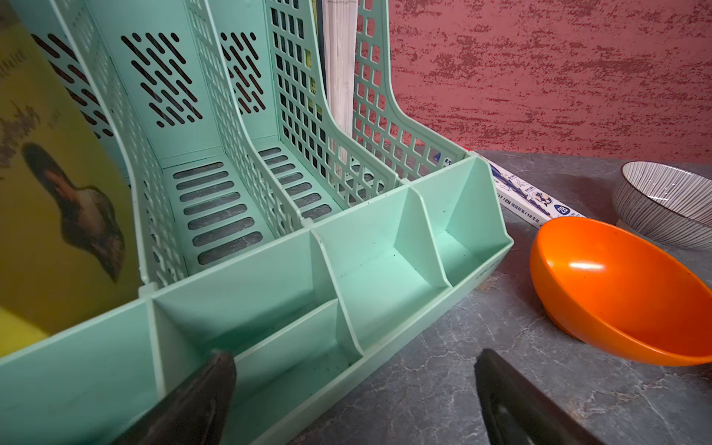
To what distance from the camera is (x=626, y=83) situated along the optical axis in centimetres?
37.8

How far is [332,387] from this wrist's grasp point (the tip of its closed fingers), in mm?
50

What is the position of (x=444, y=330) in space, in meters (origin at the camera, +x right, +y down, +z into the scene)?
(0.073, 0.084, 0.202)

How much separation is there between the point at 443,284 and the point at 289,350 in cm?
11.2

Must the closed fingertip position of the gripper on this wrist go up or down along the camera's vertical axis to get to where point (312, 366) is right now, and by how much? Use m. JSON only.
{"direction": "down", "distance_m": 0.040}

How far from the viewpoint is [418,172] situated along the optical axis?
0.908 feet

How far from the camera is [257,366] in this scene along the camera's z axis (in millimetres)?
134

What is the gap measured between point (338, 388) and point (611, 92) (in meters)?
0.550

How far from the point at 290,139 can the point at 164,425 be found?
0.333m

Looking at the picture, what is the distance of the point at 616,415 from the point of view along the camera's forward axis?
0.556ft

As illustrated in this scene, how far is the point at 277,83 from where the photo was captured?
13.00 inches

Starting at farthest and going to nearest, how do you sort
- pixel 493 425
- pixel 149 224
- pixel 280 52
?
1. pixel 280 52
2. pixel 149 224
3. pixel 493 425

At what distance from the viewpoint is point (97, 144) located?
0.196 m

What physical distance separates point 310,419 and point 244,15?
0.366m

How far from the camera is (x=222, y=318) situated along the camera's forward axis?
14.4 centimetres

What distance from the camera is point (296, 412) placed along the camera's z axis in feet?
0.398

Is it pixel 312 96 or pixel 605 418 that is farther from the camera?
pixel 312 96

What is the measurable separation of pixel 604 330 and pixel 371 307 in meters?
0.147

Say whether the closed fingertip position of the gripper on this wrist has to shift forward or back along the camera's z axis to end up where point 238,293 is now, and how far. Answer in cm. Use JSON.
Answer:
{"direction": "forward", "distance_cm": 4.5}

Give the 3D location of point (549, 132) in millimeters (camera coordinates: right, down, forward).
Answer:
(340, -142, 434)

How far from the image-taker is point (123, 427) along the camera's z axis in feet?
0.476

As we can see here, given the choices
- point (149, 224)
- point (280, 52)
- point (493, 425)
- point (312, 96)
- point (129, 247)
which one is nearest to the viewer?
point (493, 425)

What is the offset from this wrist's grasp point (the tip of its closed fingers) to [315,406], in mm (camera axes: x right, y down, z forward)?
(-21, 44, 40)

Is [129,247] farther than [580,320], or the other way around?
[129,247]

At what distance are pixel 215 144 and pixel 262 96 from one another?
0.288ft

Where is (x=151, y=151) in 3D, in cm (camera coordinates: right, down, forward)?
(-23.0, -7.3, 28.4)
